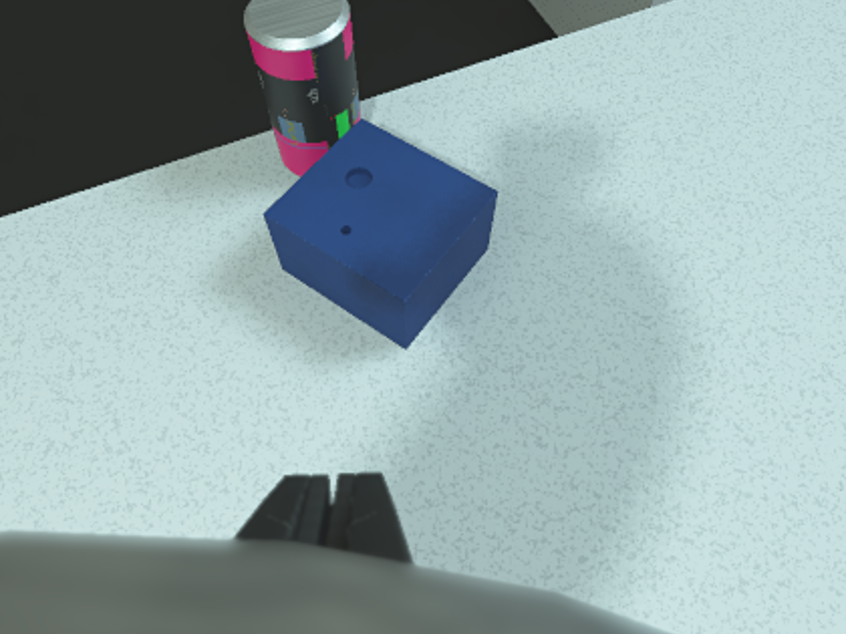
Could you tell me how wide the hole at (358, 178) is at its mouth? 1.8 centimetres
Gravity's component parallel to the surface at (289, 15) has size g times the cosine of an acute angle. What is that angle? 90 deg
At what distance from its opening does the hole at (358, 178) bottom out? 0.6 centimetres
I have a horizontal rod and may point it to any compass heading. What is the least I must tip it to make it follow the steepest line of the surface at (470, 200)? 1 deg
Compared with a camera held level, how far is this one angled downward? 61 deg
